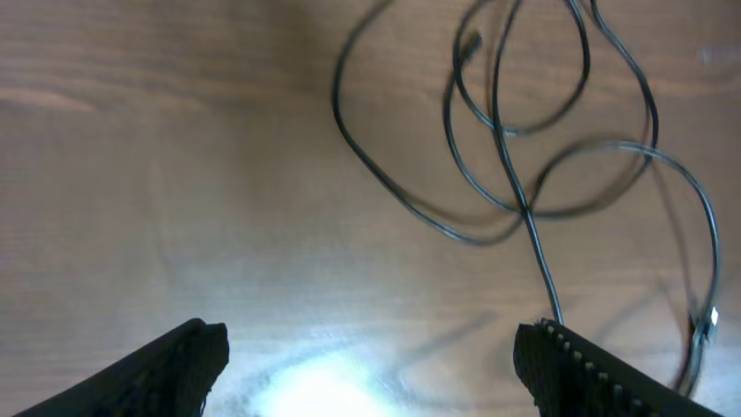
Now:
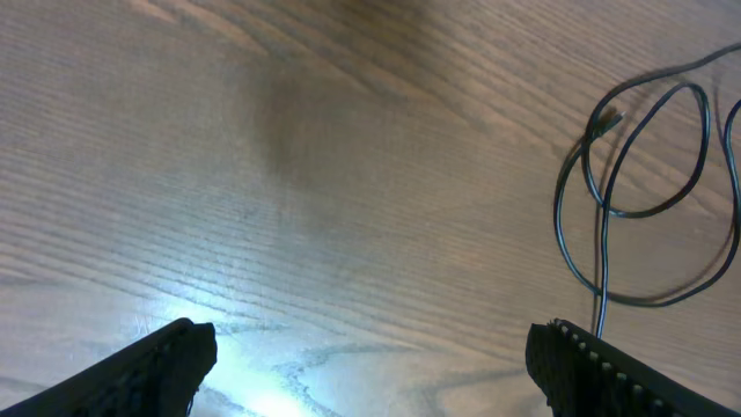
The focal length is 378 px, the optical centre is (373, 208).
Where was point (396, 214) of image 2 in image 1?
[287, 214]
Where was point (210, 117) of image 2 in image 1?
[61, 189]
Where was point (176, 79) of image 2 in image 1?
[12, 165]
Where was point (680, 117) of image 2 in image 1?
[546, 17]
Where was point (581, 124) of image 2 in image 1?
[446, 60]
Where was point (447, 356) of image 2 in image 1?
[395, 332]
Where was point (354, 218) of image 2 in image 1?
[245, 232]
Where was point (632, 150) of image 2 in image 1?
[508, 64]
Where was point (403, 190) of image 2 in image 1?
[285, 188]
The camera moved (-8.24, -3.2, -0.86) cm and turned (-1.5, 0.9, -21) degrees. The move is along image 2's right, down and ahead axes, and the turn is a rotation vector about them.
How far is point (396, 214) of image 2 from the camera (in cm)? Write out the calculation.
Same point in image 1: (287, 214)
Lens distortion: small
Corrected for the turn = (287, 214) rotated by (1.5, -0.9, 21) degrees = (286, 172)
Disparity in x = 286 - 396 = -110 px
Pixels from centre = 286 - 373 = -87 px
Depth = (focal length * move right - pixels from centre * move ahead) / disparity = (378 * (-8.24) - (-87) * (-0.86)) / (-110) = (-3114.72 - 74.82) / (-110) = -3189.54 / (-110) = 29.0 cm
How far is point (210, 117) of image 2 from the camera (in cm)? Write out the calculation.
Same point in image 1: (61, 189)
Lens distortion: small
Corrected for the turn = (61, 189) rotated by (1.5, -0.9, 21) degrees = (79, 65)
Disparity in x = 79 - 210 = -131 px
Pixels from centre = 79 - 373 = -294 px
Depth = (focal length * move right - pixels from centre * move ahead) / disparity = (378 * (-8.24) - (-294) * (-0.86)) / (-131) = (-3114.72 - 252.84) / (-131) = -3367.56 / (-131) = 25.7 cm
